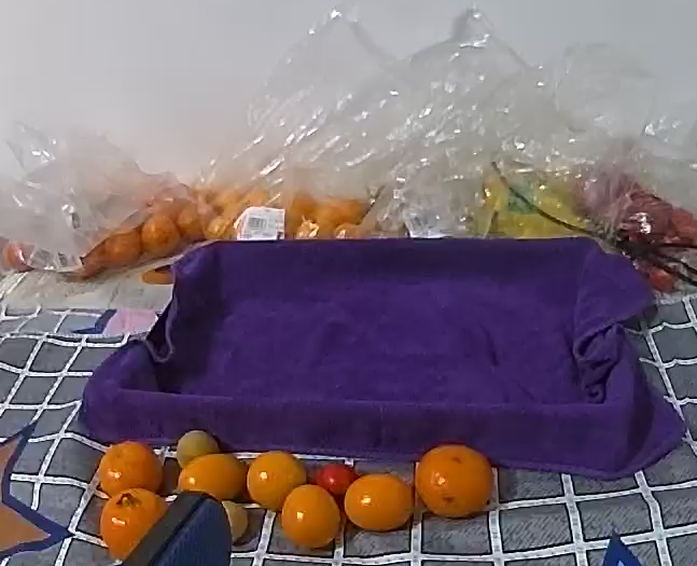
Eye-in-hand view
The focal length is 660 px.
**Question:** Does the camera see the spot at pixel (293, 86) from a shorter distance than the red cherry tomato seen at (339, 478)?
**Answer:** No

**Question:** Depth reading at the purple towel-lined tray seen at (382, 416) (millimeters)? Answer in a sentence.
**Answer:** The purple towel-lined tray seen at (382, 416) appears at a camera distance of 379mm.

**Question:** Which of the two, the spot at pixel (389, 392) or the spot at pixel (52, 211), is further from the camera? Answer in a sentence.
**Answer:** Seen from the camera, of the spot at pixel (389, 392) and the spot at pixel (52, 211) the further one is the spot at pixel (52, 211).

